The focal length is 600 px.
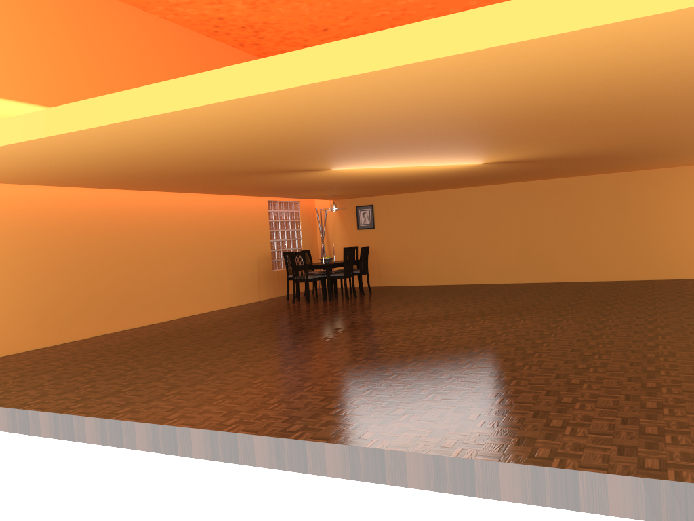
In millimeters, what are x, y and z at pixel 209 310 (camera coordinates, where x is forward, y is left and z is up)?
(9009, 2067, -747)

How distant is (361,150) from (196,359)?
2320 millimetres

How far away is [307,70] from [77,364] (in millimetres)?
3883

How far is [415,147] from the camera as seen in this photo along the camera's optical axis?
5177 millimetres

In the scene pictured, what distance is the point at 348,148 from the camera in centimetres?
496

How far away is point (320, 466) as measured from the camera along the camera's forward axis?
2.93 m

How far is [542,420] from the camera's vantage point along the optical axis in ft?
9.96

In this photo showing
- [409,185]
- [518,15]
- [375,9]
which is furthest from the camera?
[409,185]

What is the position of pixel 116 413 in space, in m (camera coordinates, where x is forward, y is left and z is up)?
(3.69, 1.41, -0.94)

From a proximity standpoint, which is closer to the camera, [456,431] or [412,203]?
[456,431]

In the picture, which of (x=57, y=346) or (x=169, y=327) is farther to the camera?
(x=169, y=327)

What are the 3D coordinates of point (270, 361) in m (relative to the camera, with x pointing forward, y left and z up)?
(4.99, 0.64, -0.84)

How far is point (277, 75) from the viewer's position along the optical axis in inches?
114

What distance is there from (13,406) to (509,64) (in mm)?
3750

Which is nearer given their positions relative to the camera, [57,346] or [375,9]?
[57,346]

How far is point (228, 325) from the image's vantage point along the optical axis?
7385mm

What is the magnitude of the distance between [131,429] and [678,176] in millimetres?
8744

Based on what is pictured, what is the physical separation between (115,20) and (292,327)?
453cm

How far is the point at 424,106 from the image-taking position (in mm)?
3511

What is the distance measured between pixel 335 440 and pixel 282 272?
26.3 feet

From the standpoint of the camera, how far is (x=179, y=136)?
3.92m

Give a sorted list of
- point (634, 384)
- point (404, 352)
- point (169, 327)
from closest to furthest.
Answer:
point (634, 384) → point (404, 352) → point (169, 327)

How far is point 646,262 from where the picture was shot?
941cm
